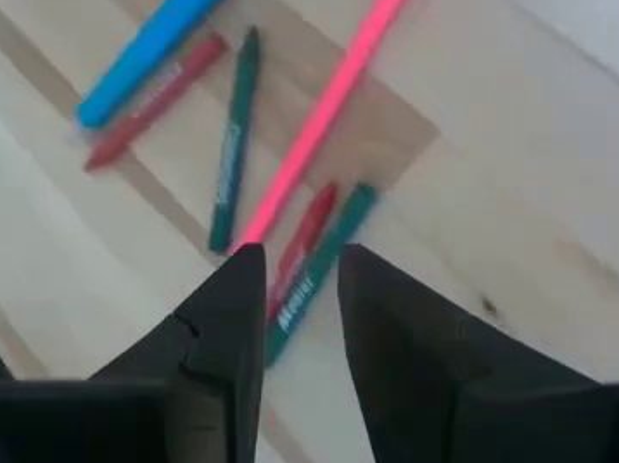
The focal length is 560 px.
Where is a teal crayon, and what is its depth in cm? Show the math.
Position in the image: (234, 149)
Opposite edges: (216, 251), (254, 28)
Size in pixels = √((254 − 216)² + (251 − 28)²) = 226 px
True size ≈ 8.7 cm
Distance = focal length × true size / size in pixels = 560 × 8.7 / 226 = 21.6 cm
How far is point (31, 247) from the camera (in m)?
0.280
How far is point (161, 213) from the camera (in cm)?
24.0
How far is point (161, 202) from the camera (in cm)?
24.0
